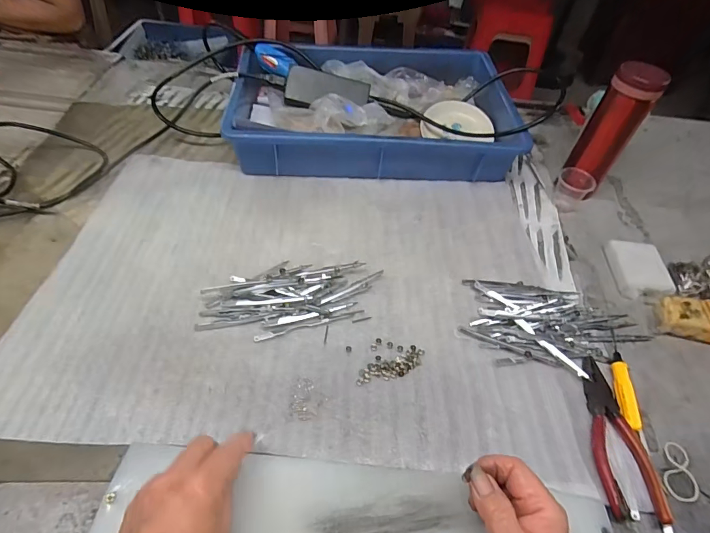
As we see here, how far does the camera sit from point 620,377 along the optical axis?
1.374 ft

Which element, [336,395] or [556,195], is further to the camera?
[556,195]

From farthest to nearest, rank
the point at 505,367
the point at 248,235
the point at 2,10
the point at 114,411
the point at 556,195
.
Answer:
1. the point at 2,10
2. the point at 556,195
3. the point at 248,235
4. the point at 505,367
5. the point at 114,411

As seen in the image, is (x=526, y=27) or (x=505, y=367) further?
(x=526, y=27)

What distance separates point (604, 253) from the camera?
54.1 centimetres

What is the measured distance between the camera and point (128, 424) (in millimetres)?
361

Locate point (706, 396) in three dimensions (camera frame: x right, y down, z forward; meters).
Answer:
(0.365, 0.135, 0.420)

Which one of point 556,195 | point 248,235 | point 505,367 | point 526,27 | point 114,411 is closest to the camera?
point 114,411

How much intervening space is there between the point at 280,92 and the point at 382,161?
0.660 feet

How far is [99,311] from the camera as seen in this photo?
0.430 m

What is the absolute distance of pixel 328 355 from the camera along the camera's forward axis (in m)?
0.422

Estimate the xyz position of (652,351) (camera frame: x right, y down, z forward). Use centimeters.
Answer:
(33.3, 9.5, 45.2)

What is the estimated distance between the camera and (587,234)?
56.6 cm

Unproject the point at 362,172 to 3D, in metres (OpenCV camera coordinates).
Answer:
(0.011, -0.137, 0.592)

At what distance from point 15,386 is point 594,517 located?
0.517 m

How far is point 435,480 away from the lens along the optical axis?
1.136 ft

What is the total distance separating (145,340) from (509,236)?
0.460m

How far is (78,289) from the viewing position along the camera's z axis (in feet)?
1.450

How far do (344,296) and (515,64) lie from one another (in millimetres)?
1465

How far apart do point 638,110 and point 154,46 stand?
3.588 ft

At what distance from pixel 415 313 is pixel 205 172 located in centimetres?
36.1

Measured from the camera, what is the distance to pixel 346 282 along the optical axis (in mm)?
481

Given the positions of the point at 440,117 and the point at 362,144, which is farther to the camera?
the point at 440,117
